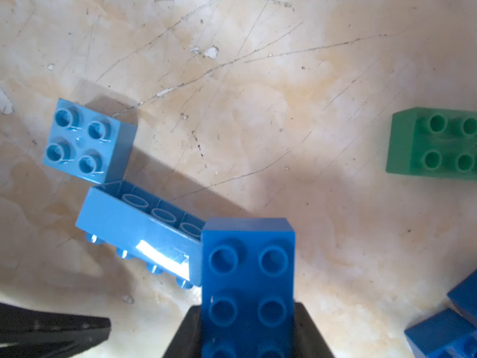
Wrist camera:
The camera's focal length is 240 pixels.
Query: the dark blue lego brick near [448, 345] less than 30 cm from the end effector fingertips
(yes/no)
Result: Yes
Query: What vertical offset, in the gripper frame, lies between the green brick near [445, 144] and the gripper's approach axis? Report lengths in centimeters. Just the number. Count down as positive.
Result: -5.1
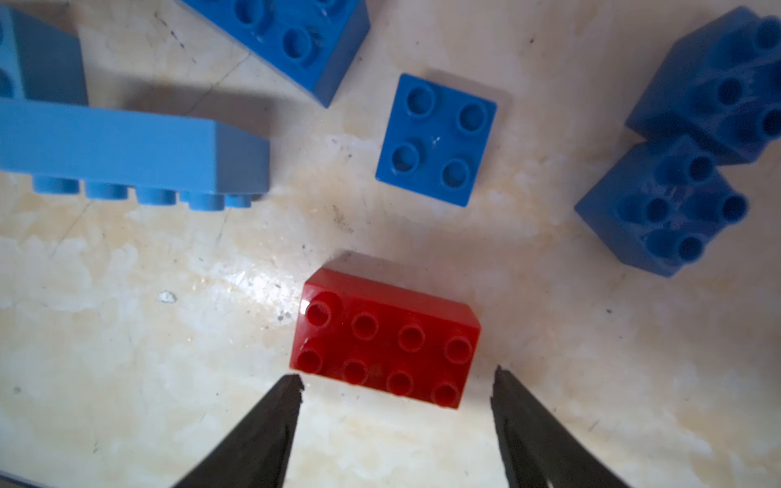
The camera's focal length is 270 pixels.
Query: the small blue lego near [440, 123] less than 3.6 cm from the end effector fingertips
(yes/no)
Result: No
Query: What vertical offset, in the gripper frame, lies between the red lego brick and the gripper's approach axis? Report lengths in centimeters. Just the number. Positive means down.
Result: -1.9
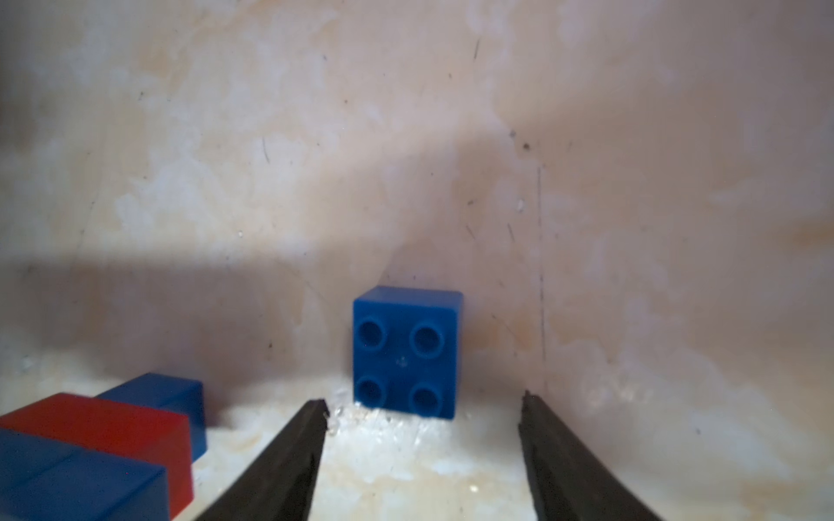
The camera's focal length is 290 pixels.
Query: the blue block near [406, 322] less than 5 cm from the end effector fingertips
(yes/no)
Result: Yes
